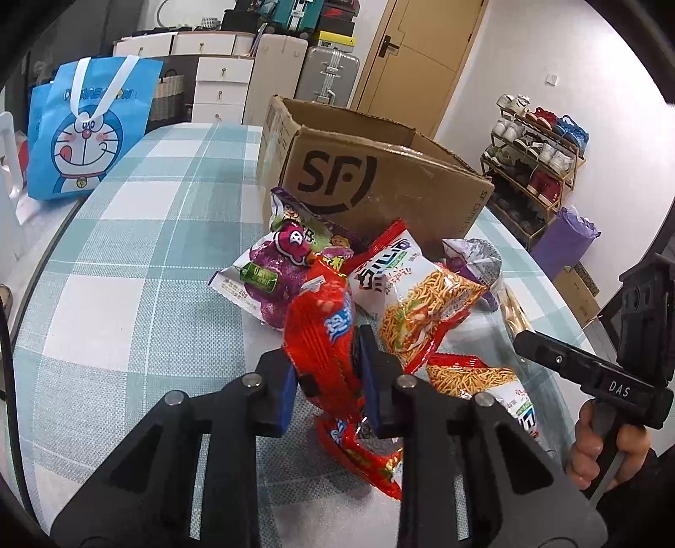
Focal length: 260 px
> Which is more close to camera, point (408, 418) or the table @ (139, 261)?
It looks like point (408, 418) is nearer.
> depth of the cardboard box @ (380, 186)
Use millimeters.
Maybe 244 millimeters.
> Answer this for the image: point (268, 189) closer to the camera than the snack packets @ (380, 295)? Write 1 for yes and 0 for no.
0
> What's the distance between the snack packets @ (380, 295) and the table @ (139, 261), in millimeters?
249 millimeters
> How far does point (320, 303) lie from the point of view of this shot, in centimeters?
About 9.6 centimeters.
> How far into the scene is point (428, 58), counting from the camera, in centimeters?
Roughly 210.6 centimeters.
